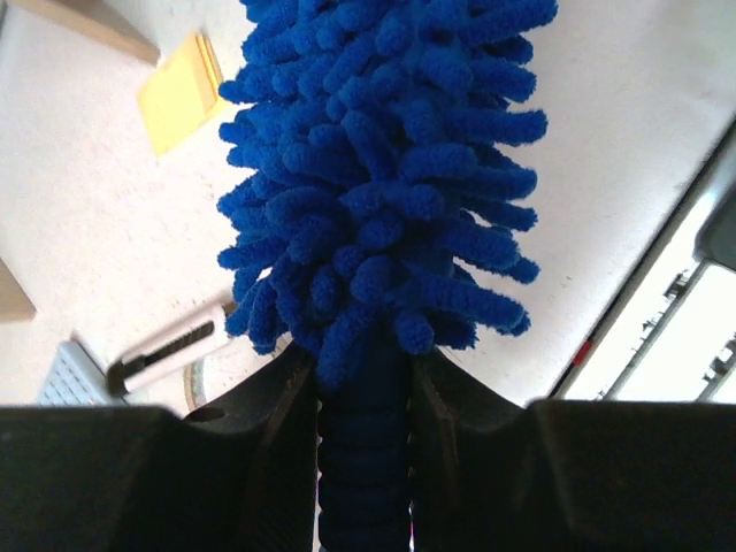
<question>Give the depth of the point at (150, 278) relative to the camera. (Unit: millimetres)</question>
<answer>334mm.</answer>
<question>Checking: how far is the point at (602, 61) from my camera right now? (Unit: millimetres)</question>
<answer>204mm.</answer>
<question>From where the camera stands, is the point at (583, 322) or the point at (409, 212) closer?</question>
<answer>The point at (409, 212).</answer>
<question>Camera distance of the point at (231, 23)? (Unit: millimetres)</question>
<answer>291mm.</answer>
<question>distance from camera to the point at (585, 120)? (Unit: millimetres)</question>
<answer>207mm.</answer>
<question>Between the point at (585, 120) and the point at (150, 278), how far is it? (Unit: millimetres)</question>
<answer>301mm.</answer>
